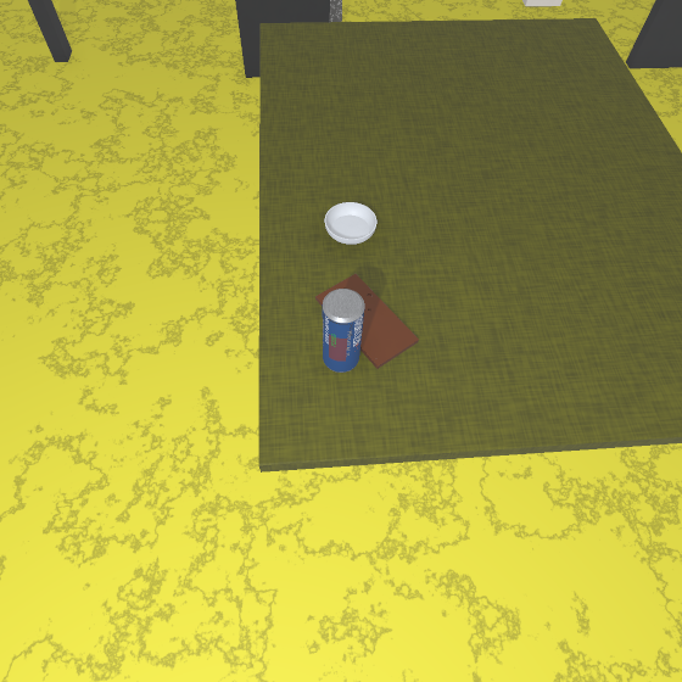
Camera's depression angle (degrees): 58
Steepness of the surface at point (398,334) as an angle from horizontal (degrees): 0
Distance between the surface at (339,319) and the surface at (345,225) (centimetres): 30.8
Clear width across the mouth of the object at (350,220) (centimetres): 8.3
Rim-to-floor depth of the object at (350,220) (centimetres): 2.0
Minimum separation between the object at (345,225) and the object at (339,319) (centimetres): 18.1
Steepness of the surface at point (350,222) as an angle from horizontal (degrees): 0
